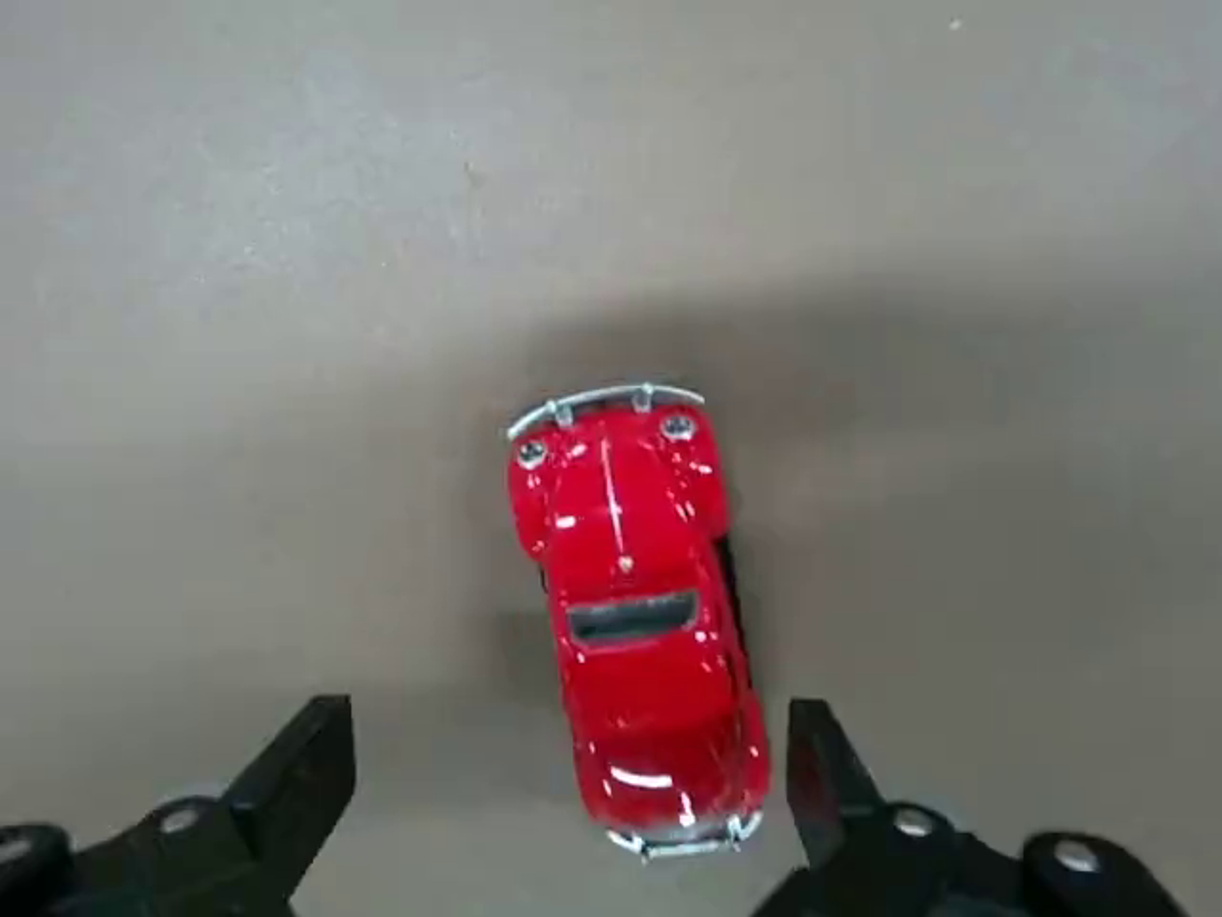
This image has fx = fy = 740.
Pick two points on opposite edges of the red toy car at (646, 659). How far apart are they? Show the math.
Actual size ~ 11.0 cm
Endpoints: (599, 391), (680, 854)
Size in pixels = sqrt((680 - 599)**2 + (854 - 391)**2) = 470 px
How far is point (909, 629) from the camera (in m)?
0.181
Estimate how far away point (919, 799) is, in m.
0.192
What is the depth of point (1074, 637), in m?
0.180
